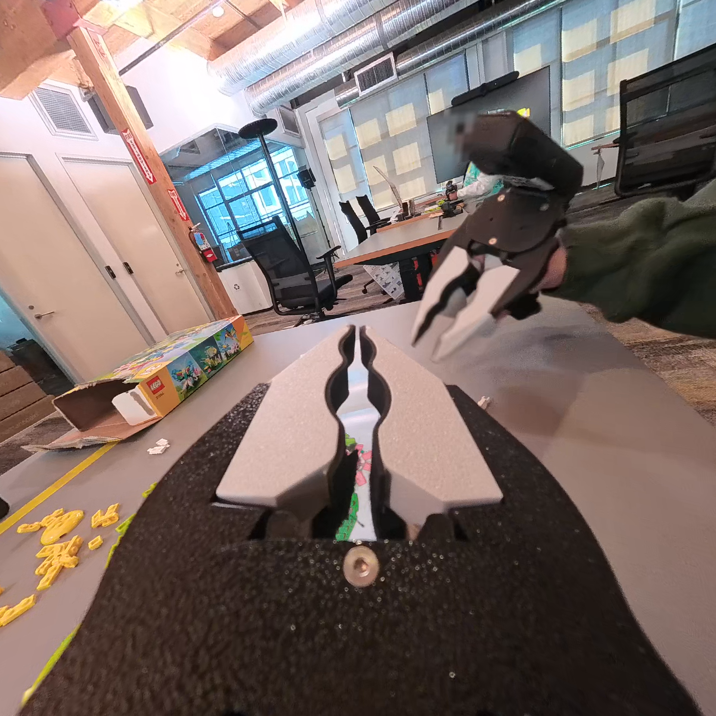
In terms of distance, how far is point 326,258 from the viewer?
2.099 m

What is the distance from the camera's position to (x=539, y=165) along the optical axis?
0.675 feet

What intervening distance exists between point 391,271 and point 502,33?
5346 mm

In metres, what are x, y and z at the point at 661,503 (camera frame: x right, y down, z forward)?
(0.151, 0.073, 0.150)

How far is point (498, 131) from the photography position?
0.608 feet

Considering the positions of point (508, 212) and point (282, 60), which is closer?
point (508, 212)

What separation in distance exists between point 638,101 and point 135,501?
2.917m

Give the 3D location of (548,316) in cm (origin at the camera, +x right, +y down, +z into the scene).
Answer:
(22.4, -4.9, 35.2)

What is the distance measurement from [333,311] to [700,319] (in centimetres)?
326.0

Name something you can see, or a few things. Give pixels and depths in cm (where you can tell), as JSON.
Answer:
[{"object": "torn-open set box", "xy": [166, 371], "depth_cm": 44.0}, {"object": "grey table", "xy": [581, 503]}]

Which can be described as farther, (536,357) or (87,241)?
(87,241)

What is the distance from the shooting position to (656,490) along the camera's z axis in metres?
0.156

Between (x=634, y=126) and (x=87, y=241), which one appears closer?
(x=634, y=126)

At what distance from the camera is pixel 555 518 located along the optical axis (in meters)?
0.060

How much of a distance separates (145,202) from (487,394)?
18.302 feet

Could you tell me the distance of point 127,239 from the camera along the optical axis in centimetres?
396.8

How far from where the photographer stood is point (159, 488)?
65mm

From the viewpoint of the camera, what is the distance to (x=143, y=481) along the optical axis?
0.301 metres
